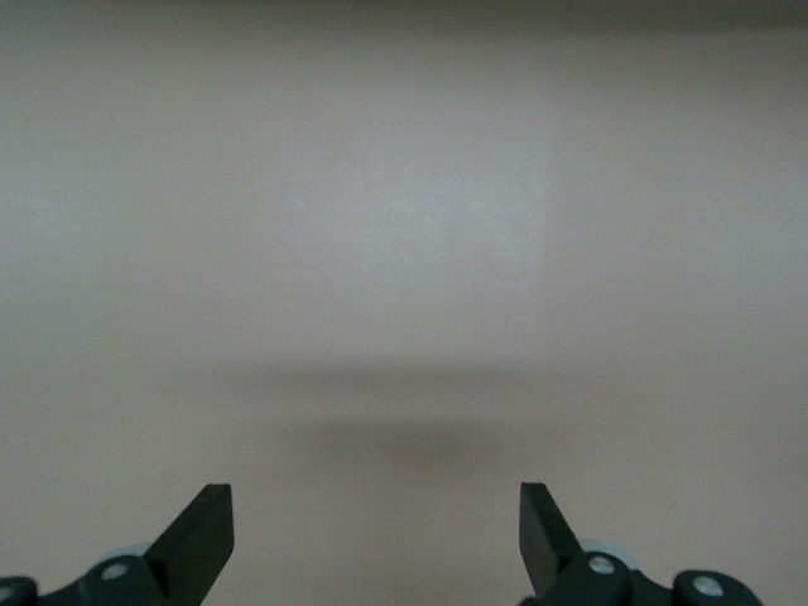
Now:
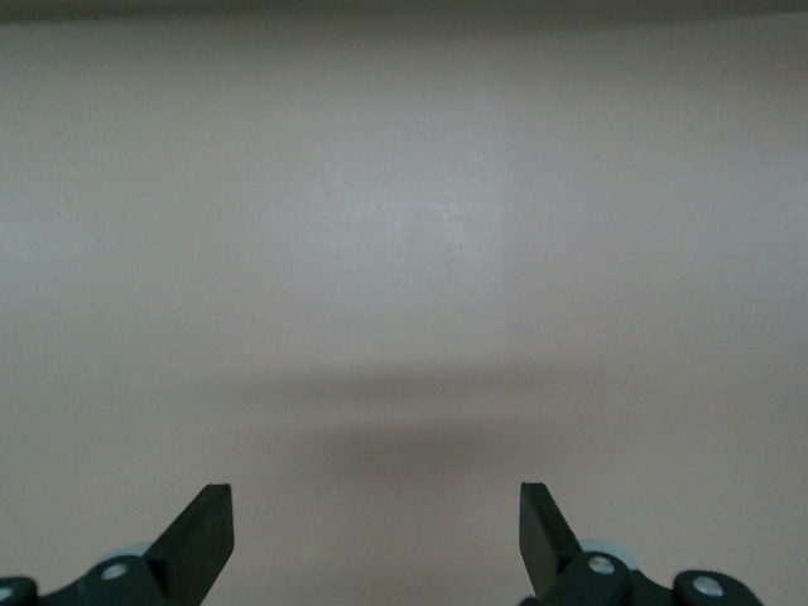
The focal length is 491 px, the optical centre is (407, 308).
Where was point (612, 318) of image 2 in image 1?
[650, 330]
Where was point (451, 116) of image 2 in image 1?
[498, 114]
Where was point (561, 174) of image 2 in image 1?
[607, 180]
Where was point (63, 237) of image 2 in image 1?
[95, 216]
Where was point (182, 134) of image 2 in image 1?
[222, 117]
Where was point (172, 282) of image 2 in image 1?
[203, 267]
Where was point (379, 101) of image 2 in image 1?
[426, 94]
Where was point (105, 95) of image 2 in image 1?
[145, 73]
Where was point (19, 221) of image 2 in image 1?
[51, 197]
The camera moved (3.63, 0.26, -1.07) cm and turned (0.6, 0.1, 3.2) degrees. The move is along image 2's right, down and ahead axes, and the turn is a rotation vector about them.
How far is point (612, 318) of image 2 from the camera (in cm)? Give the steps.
Match in image 1: (650, 330)
Lens distortion: small
With the camera's turn undone = (650, 330) rotated by (-0.6, -0.1, -3.2) degrees = (650, 322)
Parallax in x = 650 − 612 = 38 px
Pixels from centre = 650 − 407 = 243 px
Depth = (focal length × move right − pixels from centre × move ahead) / parallax = (491 × 3.63 − 243 × (-1.07)) / 38 = (1782.33 − (-260.01)) / 38 = 2042.34 / 38 = 53.7 cm
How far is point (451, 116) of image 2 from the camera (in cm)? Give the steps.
Match in image 1: (498, 114)
Lens distortion: small
With the camera's turn undone = (498, 114) rotated by (-0.6, -0.1, -3.2) degrees = (486, 115)
Parallax in x = 486 − 451 = 35 px
Pixels from centre = 486 − 407 = 79 px
Depth = (focal length × move right − pixels from centre × move ahead) / parallax = (491 × 3.63 − 79 × (-1.07)) / 35 = (1782.33 − (-84.53)) / 35 = 1866.86 / 35 = 53.3 cm
